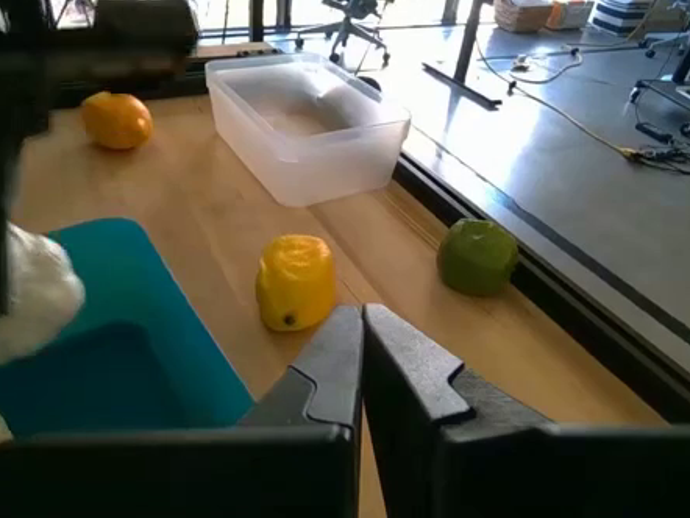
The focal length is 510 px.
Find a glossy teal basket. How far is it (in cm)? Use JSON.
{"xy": [131, 372], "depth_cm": 26.8}
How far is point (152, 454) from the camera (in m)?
0.033
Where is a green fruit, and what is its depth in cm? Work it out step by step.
Pixel: (478, 250)
Opposite edges: (437, 257), (517, 257)
Size in the image = 517 - 437 = 80 px
Real size ≈ 5.1 cm
Distance from the camera = focal length · real size / size in the image = 510 · 5.1 / 80 = 32.5 cm
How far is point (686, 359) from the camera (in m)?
1.496
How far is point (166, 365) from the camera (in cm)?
27.2
